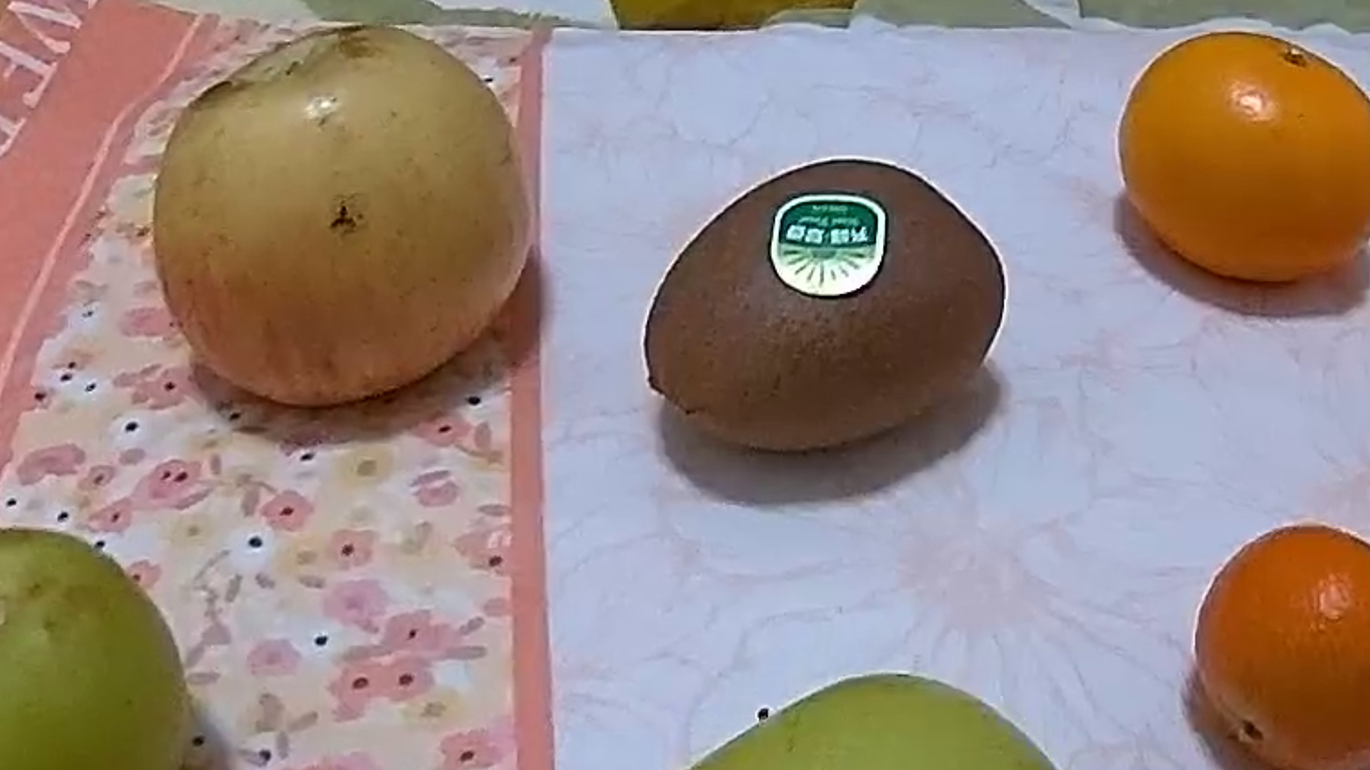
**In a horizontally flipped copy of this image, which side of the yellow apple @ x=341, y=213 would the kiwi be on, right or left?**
Left

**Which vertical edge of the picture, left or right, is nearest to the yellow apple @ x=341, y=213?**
Left

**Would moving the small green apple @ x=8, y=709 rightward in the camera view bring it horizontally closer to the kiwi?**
Yes

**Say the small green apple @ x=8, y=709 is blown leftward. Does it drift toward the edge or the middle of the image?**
The edge

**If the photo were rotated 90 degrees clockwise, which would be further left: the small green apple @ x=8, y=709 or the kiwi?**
The small green apple

